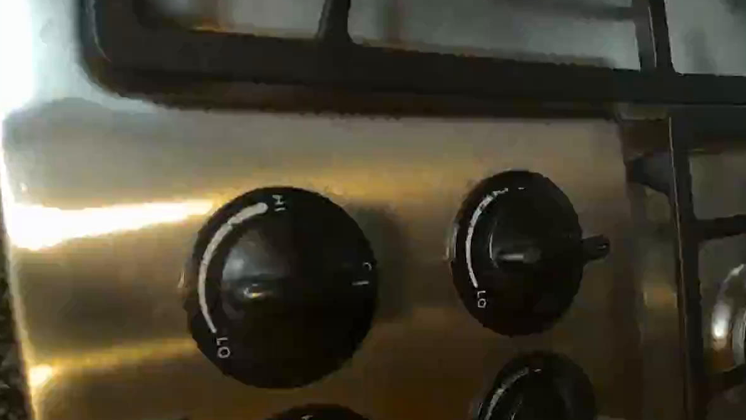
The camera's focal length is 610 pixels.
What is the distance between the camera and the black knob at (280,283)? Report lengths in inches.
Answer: 8 inches.
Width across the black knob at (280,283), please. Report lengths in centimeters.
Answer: 7 centimeters.
